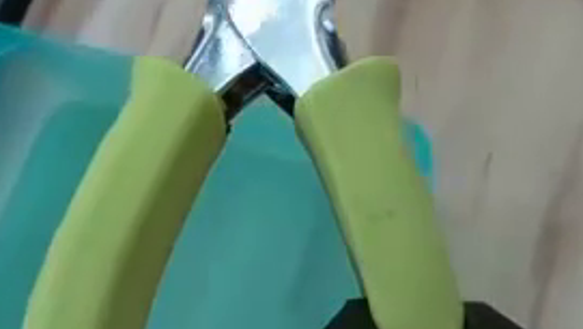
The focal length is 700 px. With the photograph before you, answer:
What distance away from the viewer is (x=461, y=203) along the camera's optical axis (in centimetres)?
34.1

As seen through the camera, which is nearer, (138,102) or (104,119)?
(138,102)

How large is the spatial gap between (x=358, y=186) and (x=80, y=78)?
0.365 metres

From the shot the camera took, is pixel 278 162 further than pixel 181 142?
Yes

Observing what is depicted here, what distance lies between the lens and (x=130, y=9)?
17.33 inches

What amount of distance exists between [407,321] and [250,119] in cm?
30.5

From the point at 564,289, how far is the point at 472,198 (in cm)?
6.2

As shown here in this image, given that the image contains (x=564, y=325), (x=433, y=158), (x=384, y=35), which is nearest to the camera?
(x=564, y=325)

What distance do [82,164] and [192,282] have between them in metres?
0.101

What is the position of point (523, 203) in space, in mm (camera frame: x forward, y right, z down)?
(332, 114, 19)

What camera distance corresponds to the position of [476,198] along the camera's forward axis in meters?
0.339

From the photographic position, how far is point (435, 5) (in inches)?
15.11

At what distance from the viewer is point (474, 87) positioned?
0.361m

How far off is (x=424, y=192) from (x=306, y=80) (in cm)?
2.5

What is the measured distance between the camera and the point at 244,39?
0.360 feet

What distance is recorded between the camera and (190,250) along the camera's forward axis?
1.221 feet

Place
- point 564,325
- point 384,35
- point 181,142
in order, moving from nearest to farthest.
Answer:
1. point 181,142
2. point 564,325
3. point 384,35

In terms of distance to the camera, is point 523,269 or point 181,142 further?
point 523,269

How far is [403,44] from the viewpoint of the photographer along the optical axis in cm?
38.1

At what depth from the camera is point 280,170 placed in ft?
1.226

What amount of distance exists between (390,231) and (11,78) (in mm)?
402

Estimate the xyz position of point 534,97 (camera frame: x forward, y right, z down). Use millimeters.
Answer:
(350, 124, -34)

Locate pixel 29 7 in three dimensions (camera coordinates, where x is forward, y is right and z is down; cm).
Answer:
(46.3, -16.5, -9.9)
